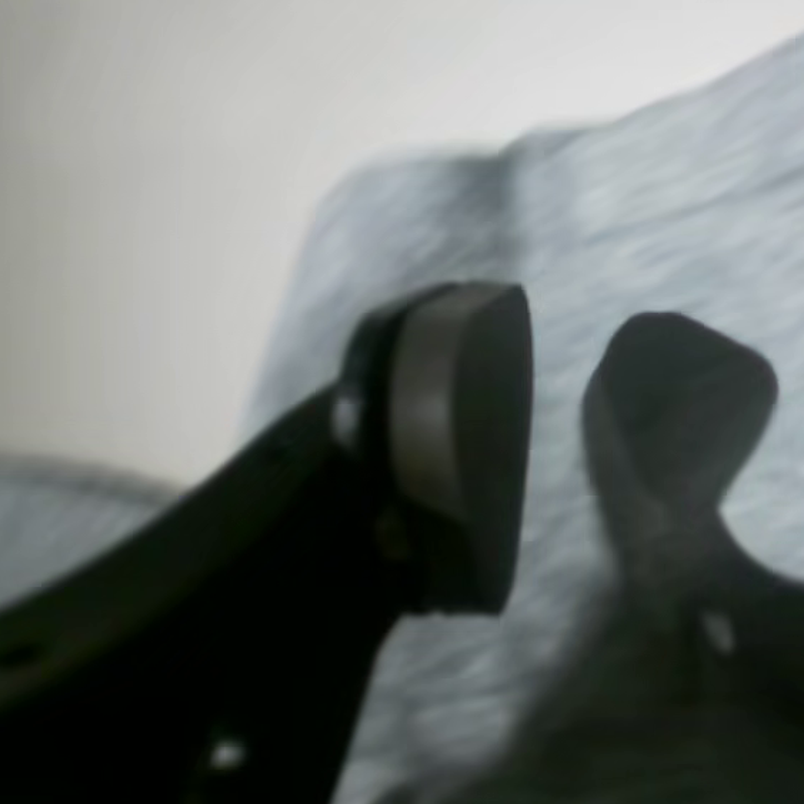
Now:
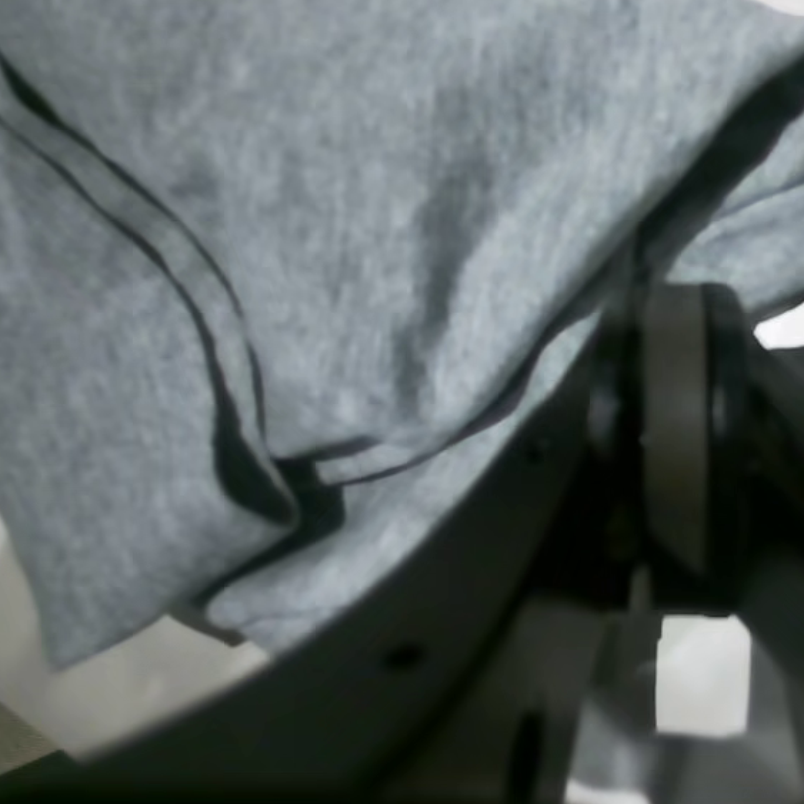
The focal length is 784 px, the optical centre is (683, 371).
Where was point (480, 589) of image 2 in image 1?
on the gripper
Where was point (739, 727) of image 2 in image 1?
out of view
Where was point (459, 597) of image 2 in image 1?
on the gripper
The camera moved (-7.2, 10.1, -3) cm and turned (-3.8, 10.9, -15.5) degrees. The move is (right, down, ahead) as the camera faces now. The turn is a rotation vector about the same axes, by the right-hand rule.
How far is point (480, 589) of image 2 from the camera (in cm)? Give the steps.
In image 1: it moves with the camera, so can't triangulate
Estimated depth ~ 6.5 cm
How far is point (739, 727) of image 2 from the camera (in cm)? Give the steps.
In image 1: out of view, so can't triangulate
Estimated depth ~ 15.7 cm
